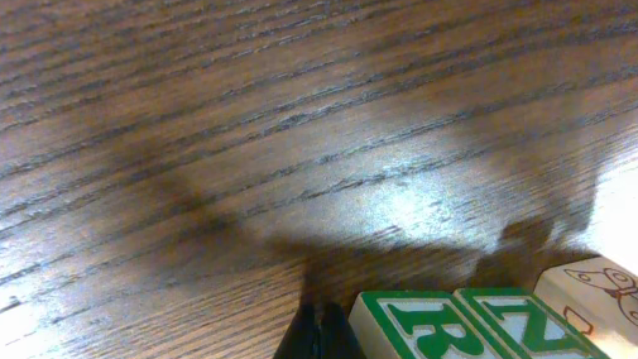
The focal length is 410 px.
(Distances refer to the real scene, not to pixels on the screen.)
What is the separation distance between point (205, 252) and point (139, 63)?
0.037 metres

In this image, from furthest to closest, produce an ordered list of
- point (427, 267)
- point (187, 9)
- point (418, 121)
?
point (427, 267)
point (418, 121)
point (187, 9)

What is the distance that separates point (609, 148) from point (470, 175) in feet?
0.152

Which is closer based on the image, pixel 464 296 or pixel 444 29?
pixel 444 29

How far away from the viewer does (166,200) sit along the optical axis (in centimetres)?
7.3

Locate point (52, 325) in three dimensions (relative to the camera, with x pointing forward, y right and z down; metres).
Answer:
(0.075, -0.049, 0.027)

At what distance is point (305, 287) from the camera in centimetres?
9.3

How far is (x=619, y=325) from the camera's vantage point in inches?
4.09

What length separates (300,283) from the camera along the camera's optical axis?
0.301ft

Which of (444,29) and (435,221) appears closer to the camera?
(444,29)

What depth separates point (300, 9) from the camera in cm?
6.7

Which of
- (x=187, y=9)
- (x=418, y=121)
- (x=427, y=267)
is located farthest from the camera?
(x=427, y=267)

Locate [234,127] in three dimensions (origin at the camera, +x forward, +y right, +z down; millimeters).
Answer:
(72, -15, -9)

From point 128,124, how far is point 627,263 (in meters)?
0.161

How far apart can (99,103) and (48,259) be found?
29 mm

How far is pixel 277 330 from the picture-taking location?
9.6cm

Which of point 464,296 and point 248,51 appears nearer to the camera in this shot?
point 248,51

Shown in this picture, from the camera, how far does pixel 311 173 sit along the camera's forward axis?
0.081m

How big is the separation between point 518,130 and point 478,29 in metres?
0.028

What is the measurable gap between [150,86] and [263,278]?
4.5 centimetres

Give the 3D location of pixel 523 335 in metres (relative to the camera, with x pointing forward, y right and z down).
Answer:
(0.099, 0.050, 0.038)

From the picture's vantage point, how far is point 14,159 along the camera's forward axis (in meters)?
0.062

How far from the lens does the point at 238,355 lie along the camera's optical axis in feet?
0.311
